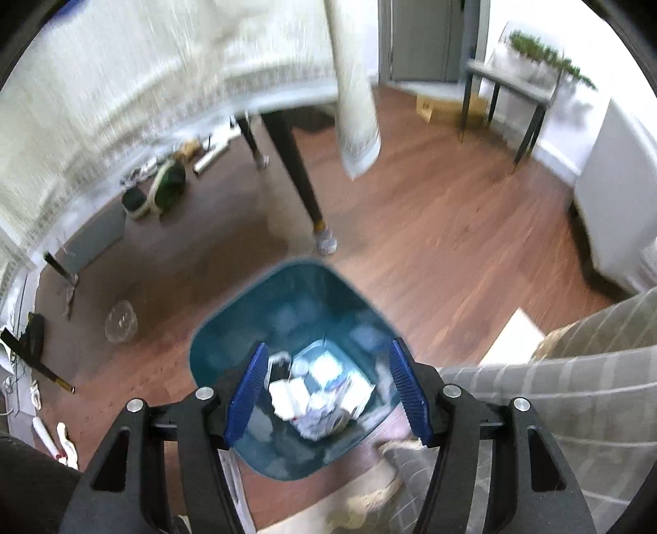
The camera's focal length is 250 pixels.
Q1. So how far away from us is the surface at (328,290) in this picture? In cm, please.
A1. 36.5 cm from the camera.

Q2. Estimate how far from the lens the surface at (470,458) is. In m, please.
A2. Somewhere near 0.045 m.

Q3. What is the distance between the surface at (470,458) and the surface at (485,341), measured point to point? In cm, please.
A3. Just about 60.2 cm.

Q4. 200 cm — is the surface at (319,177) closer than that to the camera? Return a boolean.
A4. true

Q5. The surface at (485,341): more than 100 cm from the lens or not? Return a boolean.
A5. false

